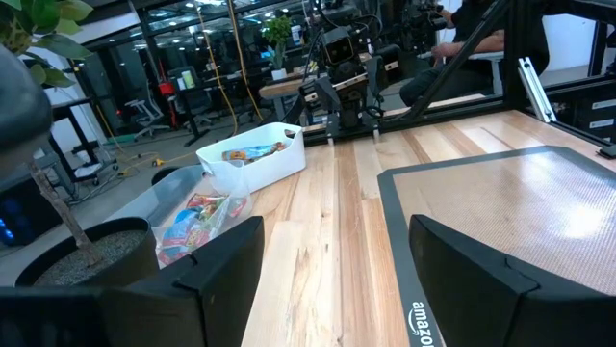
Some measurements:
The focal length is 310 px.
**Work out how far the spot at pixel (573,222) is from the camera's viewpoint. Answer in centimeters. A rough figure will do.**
33 centimeters

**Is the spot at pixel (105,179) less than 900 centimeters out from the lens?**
yes

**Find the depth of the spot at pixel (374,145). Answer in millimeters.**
666 millimeters

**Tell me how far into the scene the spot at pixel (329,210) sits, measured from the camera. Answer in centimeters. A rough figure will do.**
47 centimeters

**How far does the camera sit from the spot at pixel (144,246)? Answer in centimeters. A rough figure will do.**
30 centimeters

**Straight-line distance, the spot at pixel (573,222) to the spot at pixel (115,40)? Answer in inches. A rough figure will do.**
205 inches

